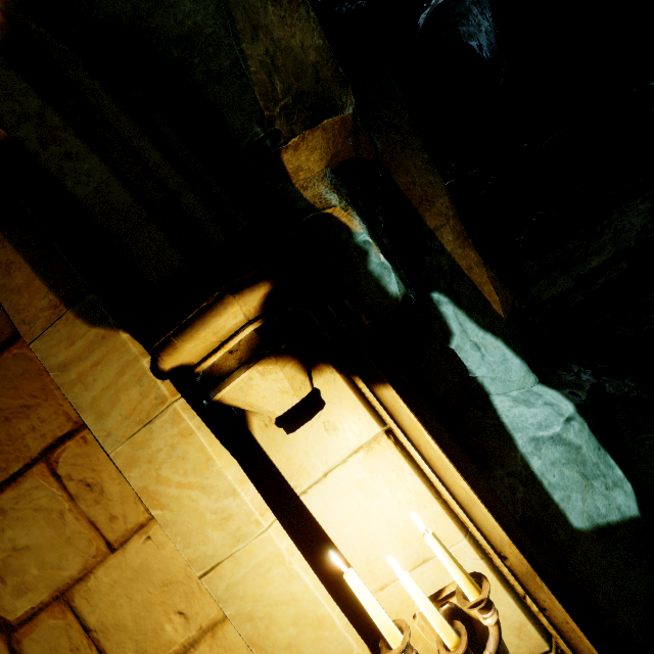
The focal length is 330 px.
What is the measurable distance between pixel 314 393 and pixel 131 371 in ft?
2.78

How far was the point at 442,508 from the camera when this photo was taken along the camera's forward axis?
1332 millimetres

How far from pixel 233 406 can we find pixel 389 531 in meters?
0.83

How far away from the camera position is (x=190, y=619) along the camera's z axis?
56.8 inches

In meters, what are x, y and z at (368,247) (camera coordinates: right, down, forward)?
(0.24, -0.47, 1.93)

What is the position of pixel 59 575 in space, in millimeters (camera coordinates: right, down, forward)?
(-1183, 1102, 1448)

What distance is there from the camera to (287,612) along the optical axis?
1.42 metres

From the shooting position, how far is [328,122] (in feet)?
5.82

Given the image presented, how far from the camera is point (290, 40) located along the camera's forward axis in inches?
72.4

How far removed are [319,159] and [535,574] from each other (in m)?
2.26

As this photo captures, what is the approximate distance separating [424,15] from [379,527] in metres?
5.46

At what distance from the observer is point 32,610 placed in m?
1.44

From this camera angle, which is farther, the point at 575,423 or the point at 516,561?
the point at 575,423

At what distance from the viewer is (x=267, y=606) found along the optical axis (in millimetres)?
1430

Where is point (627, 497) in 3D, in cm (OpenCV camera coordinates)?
(220, 124, 239)

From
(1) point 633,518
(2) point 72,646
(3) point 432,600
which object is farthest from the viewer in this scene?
(1) point 633,518

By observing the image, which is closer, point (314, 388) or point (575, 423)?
point (314, 388)

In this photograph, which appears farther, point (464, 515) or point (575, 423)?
point (575, 423)

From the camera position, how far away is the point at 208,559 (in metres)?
1.45

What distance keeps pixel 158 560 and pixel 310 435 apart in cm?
90

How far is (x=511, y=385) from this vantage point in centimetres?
267

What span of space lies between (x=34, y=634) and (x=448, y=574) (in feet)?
5.91

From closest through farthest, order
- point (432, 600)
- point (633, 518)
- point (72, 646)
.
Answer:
point (432, 600), point (72, 646), point (633, 518)
